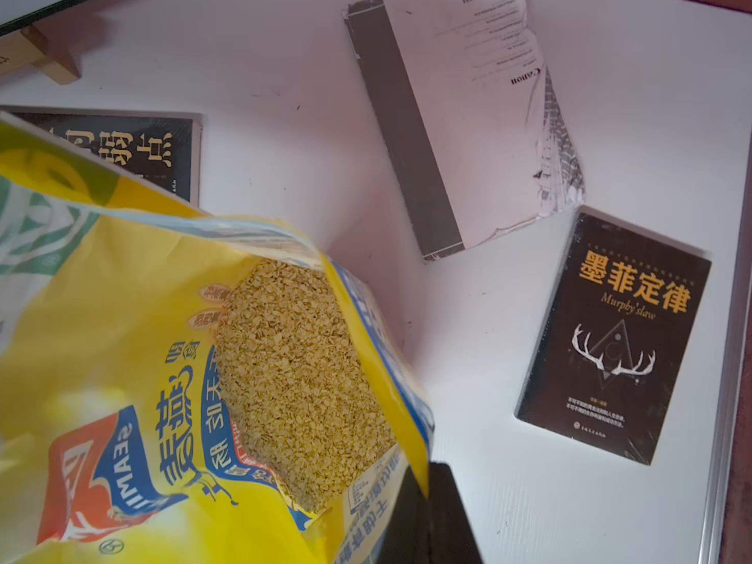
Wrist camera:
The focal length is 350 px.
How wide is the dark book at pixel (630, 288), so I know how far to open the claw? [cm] ~14.6 cm
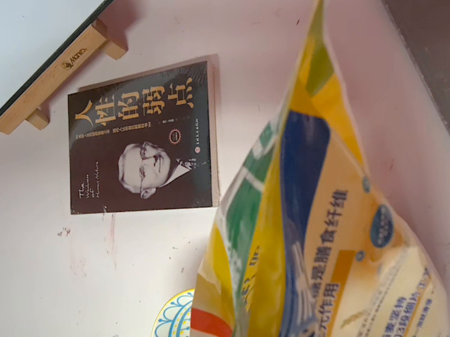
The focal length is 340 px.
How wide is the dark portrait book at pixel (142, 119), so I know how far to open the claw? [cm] ~14.7 cm
